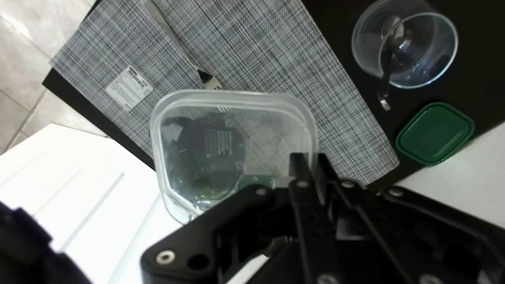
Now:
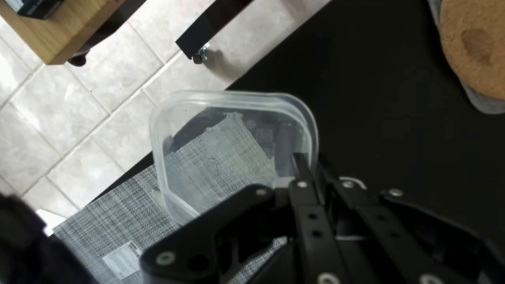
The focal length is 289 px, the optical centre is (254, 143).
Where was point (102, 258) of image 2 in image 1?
[105, 89]
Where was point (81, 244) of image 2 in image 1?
[82, 76]
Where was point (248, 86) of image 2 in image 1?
out of view
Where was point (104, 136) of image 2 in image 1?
hidden
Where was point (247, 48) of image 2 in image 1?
out of view
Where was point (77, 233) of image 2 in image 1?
[76, 64]
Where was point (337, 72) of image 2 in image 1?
out of view
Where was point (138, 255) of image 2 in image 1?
[139, 81]
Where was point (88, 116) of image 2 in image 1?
[77, 17]
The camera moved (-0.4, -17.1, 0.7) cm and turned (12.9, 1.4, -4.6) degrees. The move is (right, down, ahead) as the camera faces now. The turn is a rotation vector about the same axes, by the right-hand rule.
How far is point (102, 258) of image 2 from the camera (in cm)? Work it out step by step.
Match in image 1: (105, 89)
Lens distortion: small
With the camera's turn undone = (105, 89) rotated by (-12.9, -1.4, 4.6) degrees = (101, 142)
Shift in y = 142 - 258 = -116 px
Pixels from centre = 142 - 143 = -1 px
Depth = (focal length * move down - pixels from centre * move ahead) / shift = (289 * (-17.1) - (-1) * 0.7) / (-116) = (-4941.9 - (-0.7)) / (-116) = -4941.2 / (-116) = 42.6 cm
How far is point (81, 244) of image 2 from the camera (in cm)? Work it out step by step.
Match in image 1: (82, 76)
Lens distortion: small
With the camera's turn undone = (82, 76) rotated by (-12.9, -1.4, 4.6) degrees = (81, 128)
Shift in y = 128 - 244 = -116 px
Pixels from centre = 128 - 143 = -15 px
Depth = (focal length * move down - pixels from centre * move ahead) / shift = (289 * (-17.1) - (-15) * 0.7) / (-116) = (-4941.9 - (-10.5)) / (-116) = -4931.4 / (-116) = 42.5 cm
